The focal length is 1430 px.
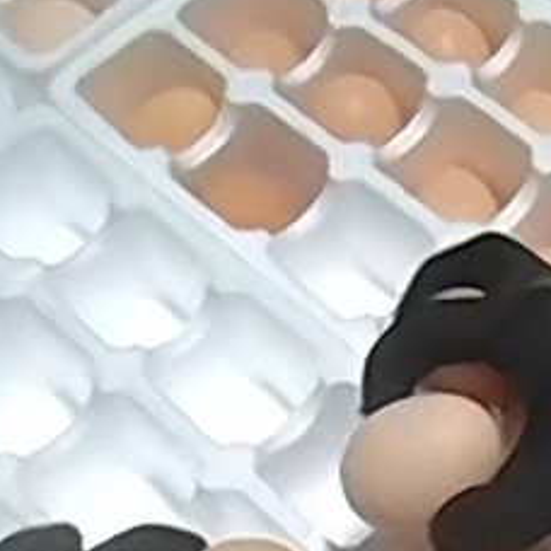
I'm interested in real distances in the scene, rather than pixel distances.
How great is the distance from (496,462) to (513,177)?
0.214 metres

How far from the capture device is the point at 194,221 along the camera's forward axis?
0.564m

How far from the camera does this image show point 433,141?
0.603m

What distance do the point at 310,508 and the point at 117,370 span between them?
90mm

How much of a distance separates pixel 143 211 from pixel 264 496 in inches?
5.46

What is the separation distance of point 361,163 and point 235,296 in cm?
7.8

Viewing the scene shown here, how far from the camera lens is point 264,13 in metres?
0.648

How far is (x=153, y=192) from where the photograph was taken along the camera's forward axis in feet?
1.884

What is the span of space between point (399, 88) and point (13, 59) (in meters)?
0.164

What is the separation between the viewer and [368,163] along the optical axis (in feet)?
1.883

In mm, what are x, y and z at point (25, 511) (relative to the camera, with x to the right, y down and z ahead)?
(-86, 82, 503)

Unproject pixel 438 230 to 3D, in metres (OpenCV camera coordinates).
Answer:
(0.064, -0.018, 0.562)

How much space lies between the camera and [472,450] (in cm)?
41.6

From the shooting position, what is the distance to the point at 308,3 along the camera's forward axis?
0.649 meters

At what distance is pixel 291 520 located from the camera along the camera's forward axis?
0.484 metres

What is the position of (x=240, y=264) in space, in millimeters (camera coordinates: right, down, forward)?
(-13, -4, 548)

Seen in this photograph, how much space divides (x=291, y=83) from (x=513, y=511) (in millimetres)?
265

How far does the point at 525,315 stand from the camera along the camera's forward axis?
0.412 meters
